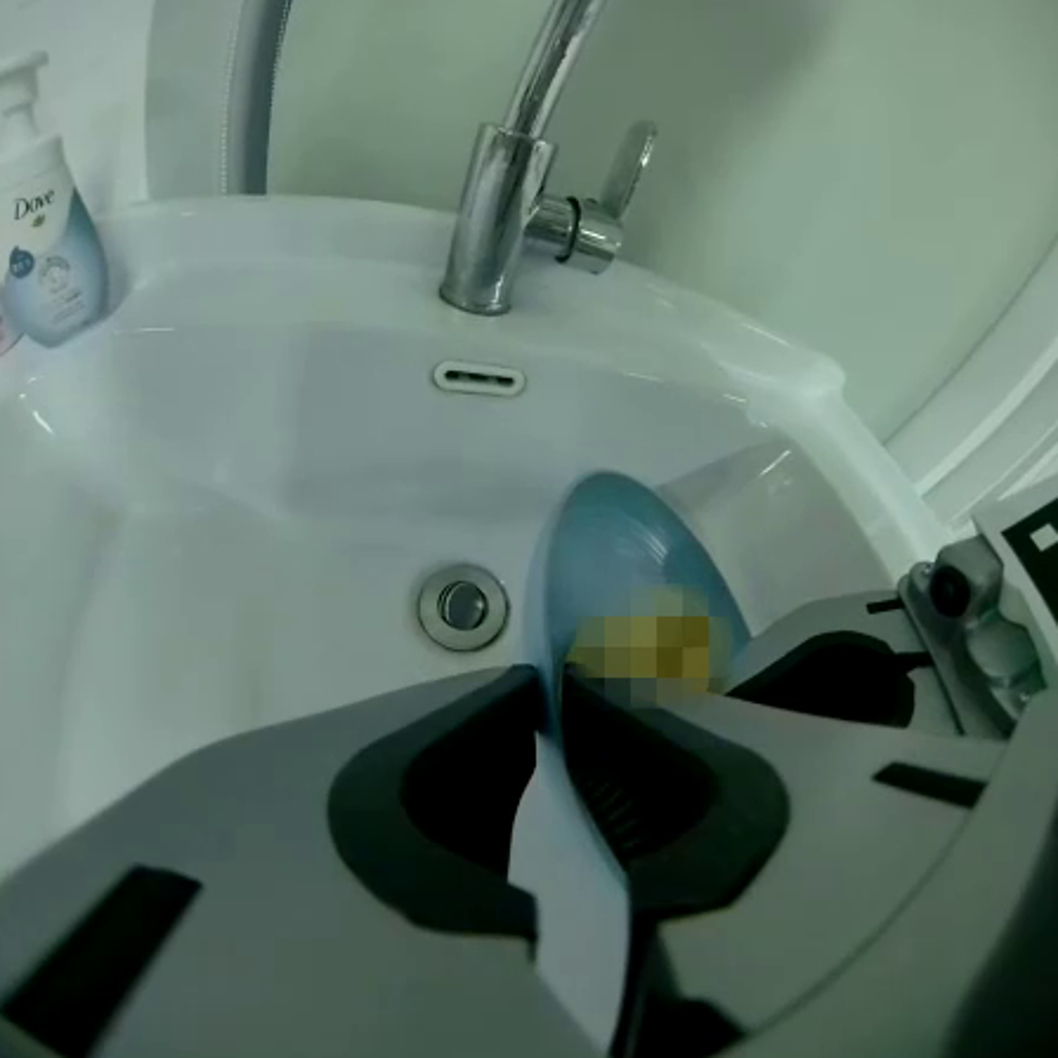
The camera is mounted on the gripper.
<question>Before the grasp: does the drain at 461,603 fit within a 3 centimeters grip aperture?</question>
<answer>No</answer>
<question>Which of the drain at 461,603 and the chrome tap at 504,218 is at the front, depth-wise?</question>
<answer>The chrome tap</answer>
